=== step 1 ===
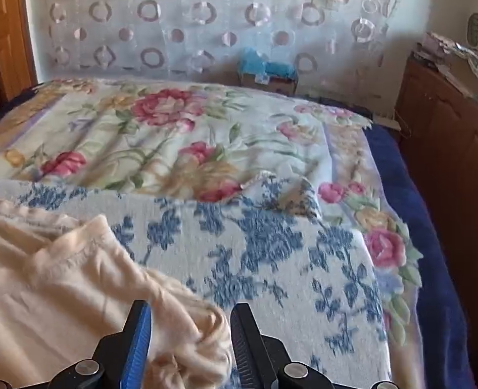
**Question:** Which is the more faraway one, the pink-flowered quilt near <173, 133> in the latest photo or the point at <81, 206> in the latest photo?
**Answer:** The pink-flowered quilt near <173, 133> in the latest photo is the farther one.

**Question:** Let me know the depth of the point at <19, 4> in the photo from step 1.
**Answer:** About 143.1 cm.

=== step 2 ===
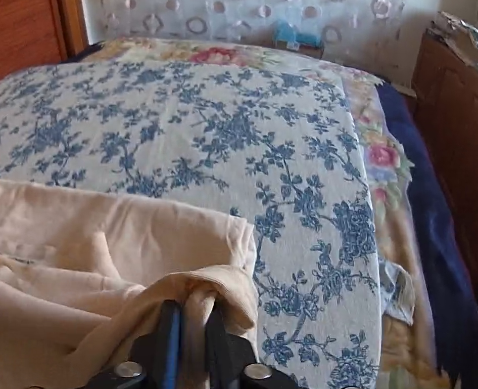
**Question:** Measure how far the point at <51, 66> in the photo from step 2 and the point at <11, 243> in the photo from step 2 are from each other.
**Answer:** Close to 49.9 cm.

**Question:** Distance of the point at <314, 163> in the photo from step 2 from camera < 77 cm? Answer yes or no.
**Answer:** yes

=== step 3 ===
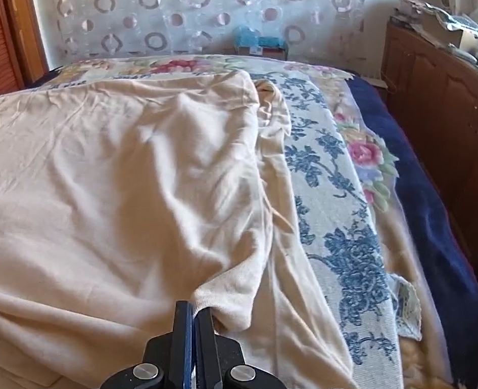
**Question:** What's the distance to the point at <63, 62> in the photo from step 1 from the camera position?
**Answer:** 180.5 cm.

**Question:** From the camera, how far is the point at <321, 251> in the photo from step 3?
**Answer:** It's roughly 18.9 cm from the lens.

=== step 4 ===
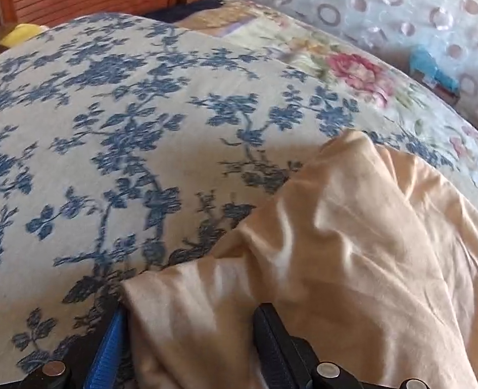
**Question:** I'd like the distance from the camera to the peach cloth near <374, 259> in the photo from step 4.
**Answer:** About 12.1 cm from the camera.

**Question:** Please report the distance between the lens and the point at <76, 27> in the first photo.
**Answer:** Depth: 165.0 cm.

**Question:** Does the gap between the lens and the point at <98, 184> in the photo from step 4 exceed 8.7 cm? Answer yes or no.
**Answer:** yes

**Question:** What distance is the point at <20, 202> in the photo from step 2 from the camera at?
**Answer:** The point at <20, 202> in the photo from step 2 sits about 24.0 cm away.

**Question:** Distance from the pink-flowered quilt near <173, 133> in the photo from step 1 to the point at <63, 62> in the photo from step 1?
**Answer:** About 156.5 cm, straight-line.

